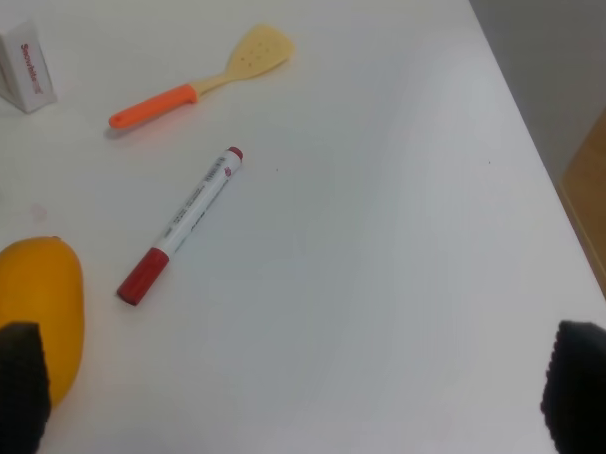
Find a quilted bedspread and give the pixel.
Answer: No quilted bedspread visible
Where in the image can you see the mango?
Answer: 22,305
